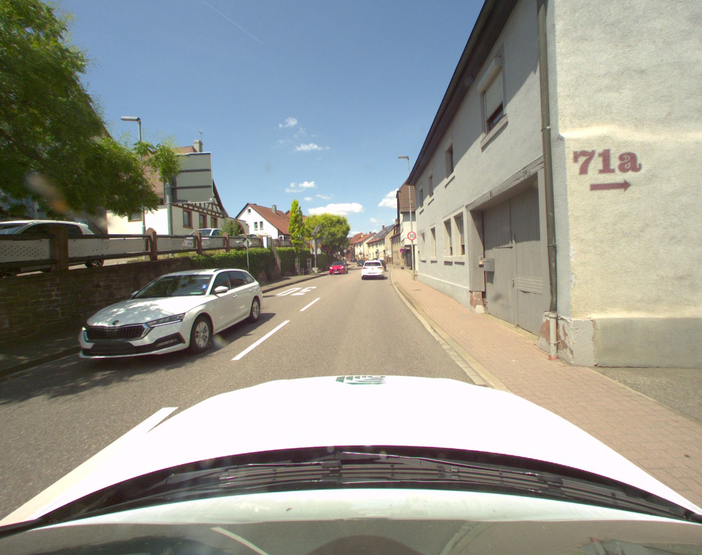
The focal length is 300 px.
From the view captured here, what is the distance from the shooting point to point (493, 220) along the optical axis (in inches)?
299

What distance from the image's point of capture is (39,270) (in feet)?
25.3

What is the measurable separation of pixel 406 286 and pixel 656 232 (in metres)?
11.2

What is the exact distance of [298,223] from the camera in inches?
1231

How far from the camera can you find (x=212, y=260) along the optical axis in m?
13.8

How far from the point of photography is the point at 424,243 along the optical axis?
16.6 meters

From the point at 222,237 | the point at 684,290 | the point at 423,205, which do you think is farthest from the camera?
the point at 222,237

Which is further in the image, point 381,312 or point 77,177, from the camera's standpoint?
point 381,312

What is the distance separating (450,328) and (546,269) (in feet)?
8.39

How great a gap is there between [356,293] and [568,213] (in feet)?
34.8

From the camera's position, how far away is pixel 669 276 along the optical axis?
4122mm

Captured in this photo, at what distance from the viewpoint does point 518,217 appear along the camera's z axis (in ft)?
20.4

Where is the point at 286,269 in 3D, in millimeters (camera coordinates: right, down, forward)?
(-6226, -835, 29846)

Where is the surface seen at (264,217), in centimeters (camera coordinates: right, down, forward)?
(-1376, -941, 4842)

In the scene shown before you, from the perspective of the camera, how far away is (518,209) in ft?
20.3

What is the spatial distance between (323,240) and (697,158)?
42415 millimetres

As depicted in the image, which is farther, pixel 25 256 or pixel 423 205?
pixel 423 205

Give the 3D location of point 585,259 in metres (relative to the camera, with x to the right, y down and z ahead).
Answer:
(3.26, -0.25, 4.17)

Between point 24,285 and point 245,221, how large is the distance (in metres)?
35.3

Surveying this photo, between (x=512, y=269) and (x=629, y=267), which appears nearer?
(x=629, y=267)

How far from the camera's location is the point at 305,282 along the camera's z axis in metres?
23.3

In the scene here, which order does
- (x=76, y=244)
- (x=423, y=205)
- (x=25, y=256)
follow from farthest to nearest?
(x=423, y=205)
(x=76, y=244)
(x=25, y=256)

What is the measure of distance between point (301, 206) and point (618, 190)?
1136 inches
